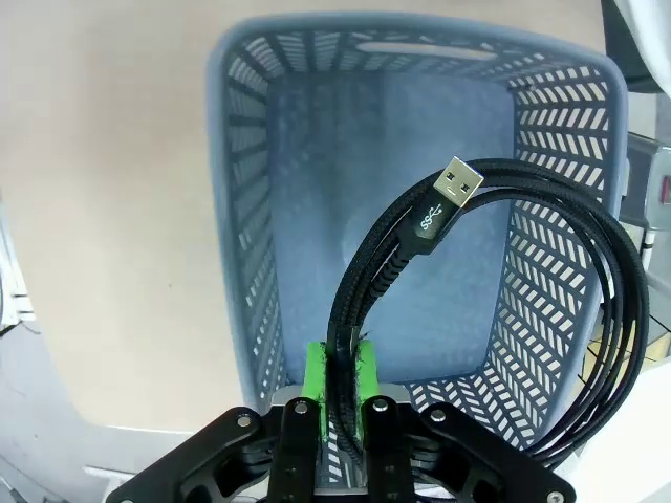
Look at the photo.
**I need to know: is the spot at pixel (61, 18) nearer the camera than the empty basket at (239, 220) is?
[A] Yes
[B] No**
B

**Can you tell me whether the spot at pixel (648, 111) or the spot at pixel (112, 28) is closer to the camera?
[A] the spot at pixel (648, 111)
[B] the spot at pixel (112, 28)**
B

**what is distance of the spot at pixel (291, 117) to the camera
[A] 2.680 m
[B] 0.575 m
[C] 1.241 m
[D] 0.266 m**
D

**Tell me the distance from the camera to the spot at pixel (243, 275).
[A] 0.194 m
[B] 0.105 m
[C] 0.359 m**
A

